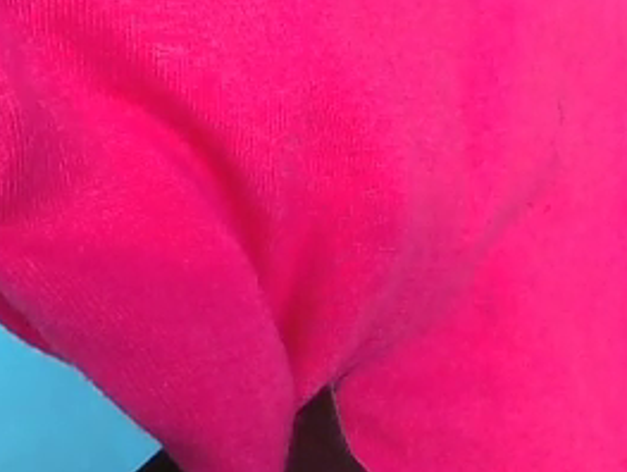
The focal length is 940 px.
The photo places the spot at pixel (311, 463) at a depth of 10.1 cm.
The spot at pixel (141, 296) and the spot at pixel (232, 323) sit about 1.0 cm from each other.
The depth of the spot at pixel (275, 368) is 9.9 cm.
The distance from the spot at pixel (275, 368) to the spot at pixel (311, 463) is 1.1 cm.
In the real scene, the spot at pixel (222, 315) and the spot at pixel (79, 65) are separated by 2.8 cm, point to point.
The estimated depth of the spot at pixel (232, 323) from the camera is 9.4 cm.
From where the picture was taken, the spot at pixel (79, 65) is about 9.1 cm away.
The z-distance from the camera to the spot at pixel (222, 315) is 9.4 cm.
